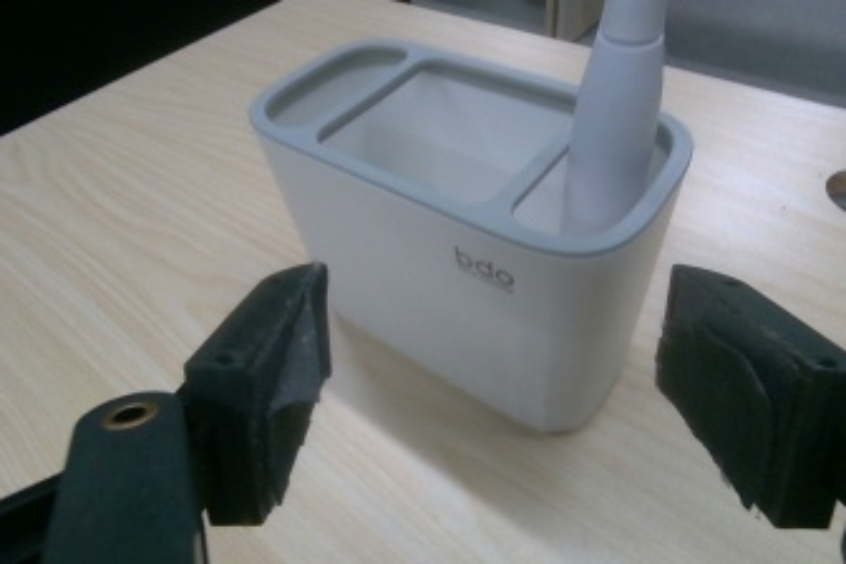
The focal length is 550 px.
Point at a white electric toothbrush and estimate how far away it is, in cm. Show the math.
Location: (618, 104)
Endpoints: (580, 91), (658, 103)
Size in pixels = √((658 - 580)² + (103 - 91)²) = 79 px
Real size ≈ 2.0 cm
Depth = focal length × real size / size in pixels = 550 × 2.0 / 79 = 13.9 cm
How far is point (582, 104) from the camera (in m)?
0.152
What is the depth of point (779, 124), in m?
0.353
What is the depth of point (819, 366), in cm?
6.5
